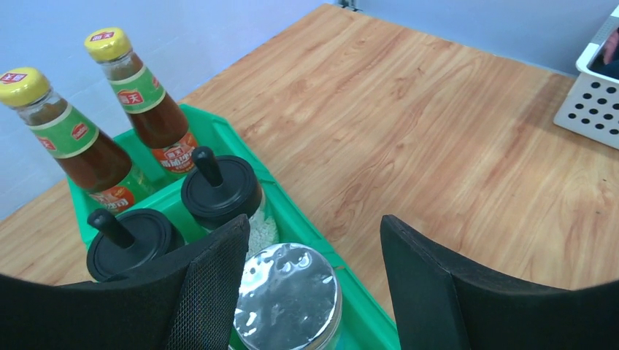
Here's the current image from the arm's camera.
Operator: Measure how far the point at [140, 228] and the point at [439, 123] are from each other. Answer in mm.
Robot: 375 millimetres
Operator: Work out which of the point at [439, 123] and the point at [140, 228] is closer to the camera.
Robot: the point at [140, 228]
Operator: How far off is the point at [430, 125] from the point at [200, 180], in mm?
Robot: 312 millimetres
Operator: Looking at this photo, what's the depth of the point at [430, 125], in mm?
Robot: 428 millimetres
